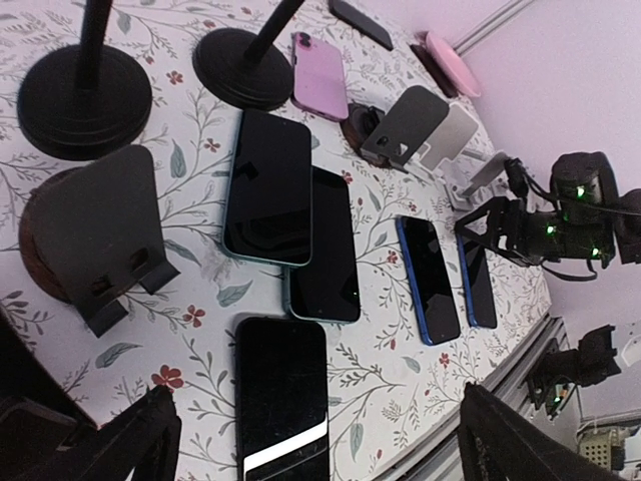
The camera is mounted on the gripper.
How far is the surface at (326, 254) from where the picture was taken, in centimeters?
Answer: 28.7
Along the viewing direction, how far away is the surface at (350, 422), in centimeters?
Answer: 25.0
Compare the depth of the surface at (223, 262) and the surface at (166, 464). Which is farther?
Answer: surface at (223, 262)
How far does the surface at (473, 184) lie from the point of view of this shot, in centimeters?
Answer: 44.8
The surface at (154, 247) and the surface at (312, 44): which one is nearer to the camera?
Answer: surface at (154, 247)
